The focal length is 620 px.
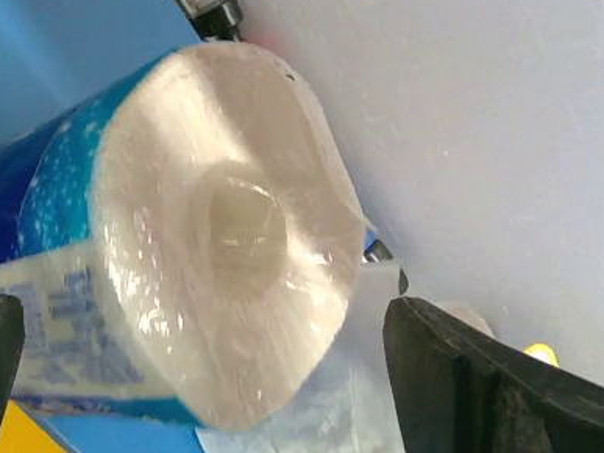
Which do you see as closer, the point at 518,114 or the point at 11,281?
the point at 11,281

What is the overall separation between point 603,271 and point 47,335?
55.2 cm

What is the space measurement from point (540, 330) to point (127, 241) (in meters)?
0.602

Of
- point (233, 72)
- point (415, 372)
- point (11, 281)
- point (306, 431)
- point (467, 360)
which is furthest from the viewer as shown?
point (306, 431)

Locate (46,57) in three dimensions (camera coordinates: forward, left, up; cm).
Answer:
(25.5, 11.0, 7.3)

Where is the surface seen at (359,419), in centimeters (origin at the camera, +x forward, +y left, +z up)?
(23.9, -2.2, -7.4)

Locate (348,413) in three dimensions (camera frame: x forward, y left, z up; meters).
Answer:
(0.241, -0.018, -0.073)

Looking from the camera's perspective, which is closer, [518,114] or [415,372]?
[415,372]

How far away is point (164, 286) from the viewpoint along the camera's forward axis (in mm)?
146

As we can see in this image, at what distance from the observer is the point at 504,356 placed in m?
0.104

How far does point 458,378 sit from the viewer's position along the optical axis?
106 millimetres

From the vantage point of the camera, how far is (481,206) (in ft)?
1.960

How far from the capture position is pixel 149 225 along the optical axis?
14.5 cm

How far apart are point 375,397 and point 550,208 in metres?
0.391

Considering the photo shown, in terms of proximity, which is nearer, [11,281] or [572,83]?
[11,281]

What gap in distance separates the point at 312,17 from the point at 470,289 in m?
0.322

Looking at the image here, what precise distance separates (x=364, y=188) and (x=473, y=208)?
0.348 ft

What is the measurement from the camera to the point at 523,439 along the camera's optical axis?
0.085 metres

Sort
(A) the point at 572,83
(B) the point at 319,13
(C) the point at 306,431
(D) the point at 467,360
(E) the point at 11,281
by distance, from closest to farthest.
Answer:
(D) the point at 467,360 < (E) the point at 11,281 < (C) the point at 306,431 < (A) the point at 572,83 < (B) the point at 319,13

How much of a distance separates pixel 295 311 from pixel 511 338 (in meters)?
0.554

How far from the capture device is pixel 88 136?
14.3cm

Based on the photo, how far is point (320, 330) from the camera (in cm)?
19.1

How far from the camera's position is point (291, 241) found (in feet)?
0.616
